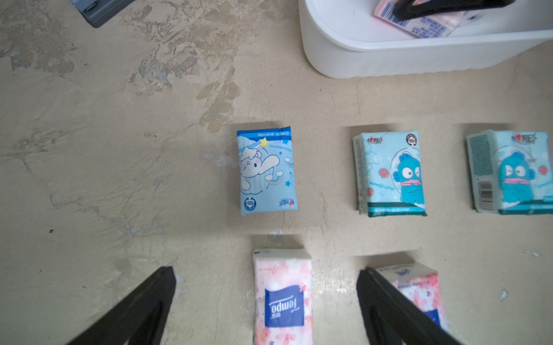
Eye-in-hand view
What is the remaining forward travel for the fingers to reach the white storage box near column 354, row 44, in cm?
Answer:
11.1 centimeters
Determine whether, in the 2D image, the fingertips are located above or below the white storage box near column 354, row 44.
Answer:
below
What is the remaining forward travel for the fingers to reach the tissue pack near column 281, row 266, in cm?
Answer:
4.5 centimeters
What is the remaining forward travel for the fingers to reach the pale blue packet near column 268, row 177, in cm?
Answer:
8.4 centimeters
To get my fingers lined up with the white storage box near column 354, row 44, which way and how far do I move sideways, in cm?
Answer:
right 6.7 centimeters
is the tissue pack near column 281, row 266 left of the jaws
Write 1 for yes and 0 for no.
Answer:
0
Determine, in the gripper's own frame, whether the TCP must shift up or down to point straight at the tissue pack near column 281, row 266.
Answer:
down
